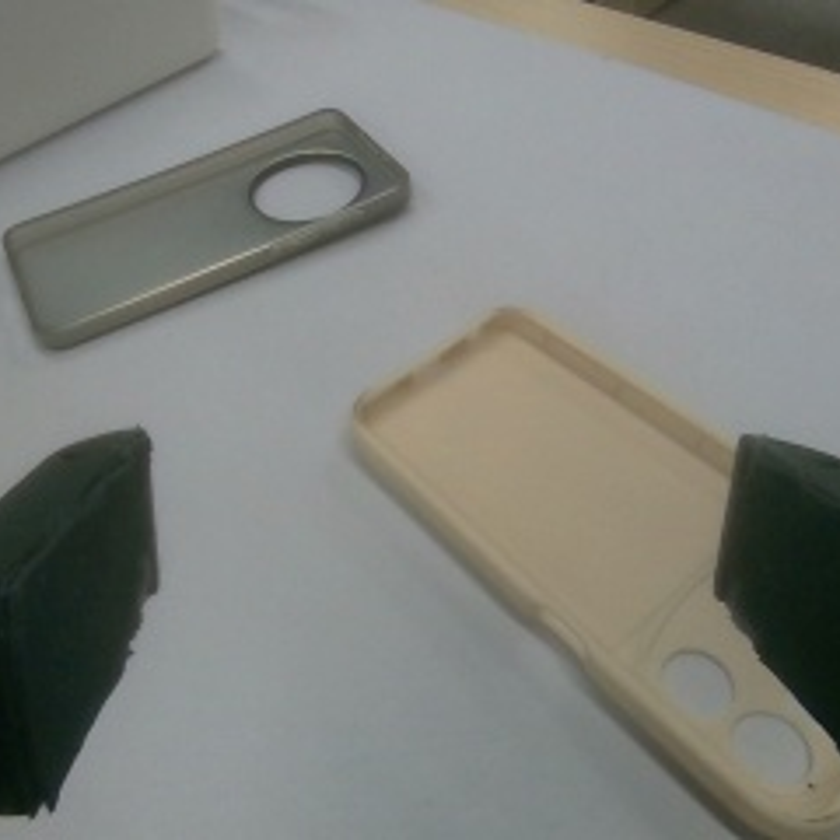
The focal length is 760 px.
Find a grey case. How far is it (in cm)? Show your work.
Location: (183, 218)
Edge pixels: (23, 293), (390, 155)
Size in the image = √((390 - 23)² + (293 - 155)²) = 392 px
Real size ≈ 17.1 cm
Depth = focal length · real size / size in the image = 760 · 17.1 / 392 = 33.2 cm
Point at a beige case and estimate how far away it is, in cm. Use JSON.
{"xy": [554, 474], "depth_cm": 23.6}
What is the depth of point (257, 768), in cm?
18.9
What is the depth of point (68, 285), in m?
0.31
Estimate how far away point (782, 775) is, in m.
0.17
